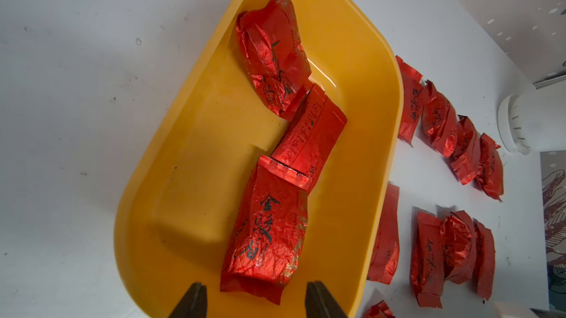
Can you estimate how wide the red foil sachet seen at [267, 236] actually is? 2.2 in
